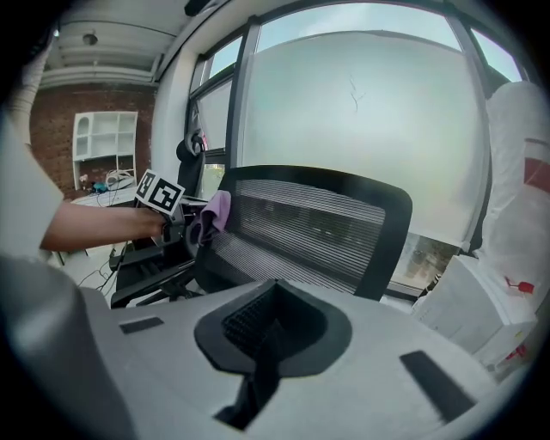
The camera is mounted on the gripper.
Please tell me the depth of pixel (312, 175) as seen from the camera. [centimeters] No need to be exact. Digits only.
26
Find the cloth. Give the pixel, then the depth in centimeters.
(216, 209), 35 cm
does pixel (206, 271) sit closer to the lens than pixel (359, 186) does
nope
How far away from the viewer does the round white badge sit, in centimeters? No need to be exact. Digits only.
can't see any round white badge
